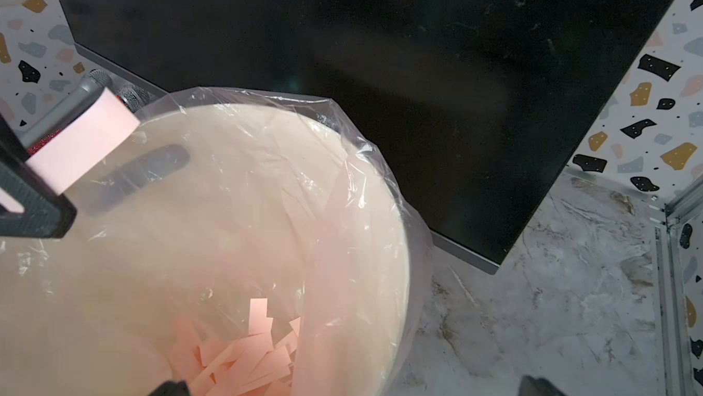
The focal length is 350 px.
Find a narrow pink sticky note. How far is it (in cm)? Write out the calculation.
Pixel: (85, 142)
Edge pixels: (42, 180), (124, 105)
Apparent size = sqrt((124 - 42)^2 + (180 - 105)^2) = 111 px
Actual size ≈ 5.1 cm
Depth = focal length * actual size / apparent size = 350 * 5.1 / 111 = 16.1 cm
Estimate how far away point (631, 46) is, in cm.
19.2
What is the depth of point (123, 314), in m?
0.29
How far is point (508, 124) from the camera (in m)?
0.25
